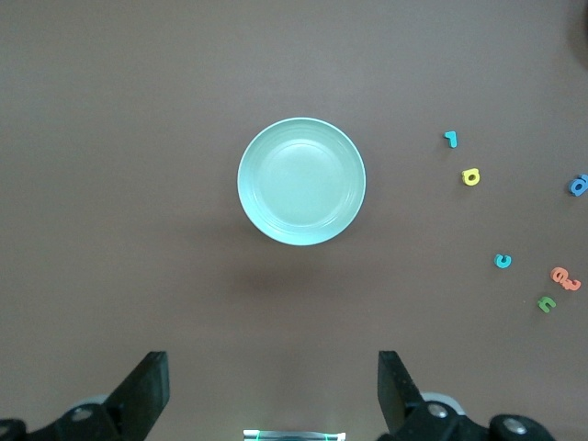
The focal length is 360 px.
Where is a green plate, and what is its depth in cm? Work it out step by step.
Position in the image: (300, 178)
Endpoints: (238, 181), (365, 181)
Apparent size = 365 - 238 = 127 px
True size ~ 19.5 cm
Distance from the camera = focal length * true size / apparent size = 360 * 19.5 / 127 = 55.3 cm
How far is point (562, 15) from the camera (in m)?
0.52
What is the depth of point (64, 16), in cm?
51.7
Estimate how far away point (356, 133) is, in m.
0.56
